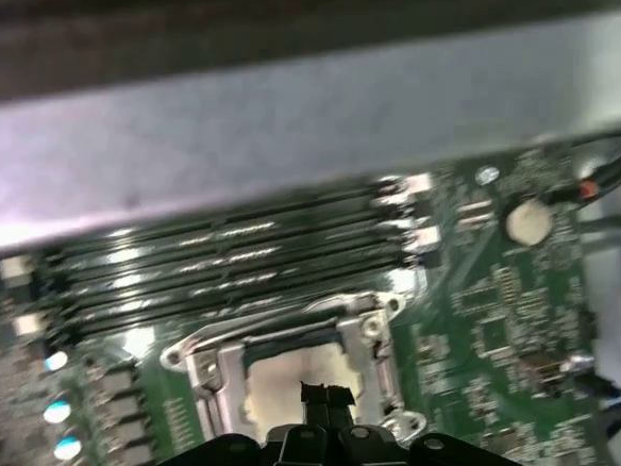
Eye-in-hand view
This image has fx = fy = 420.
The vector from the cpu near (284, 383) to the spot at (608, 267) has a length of 17.9 cm.
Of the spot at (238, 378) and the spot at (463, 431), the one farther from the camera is the spot at (463, 431).
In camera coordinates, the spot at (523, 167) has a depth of 19.2 cm.
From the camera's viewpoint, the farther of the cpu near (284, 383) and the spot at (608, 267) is the spot at (608, 267).
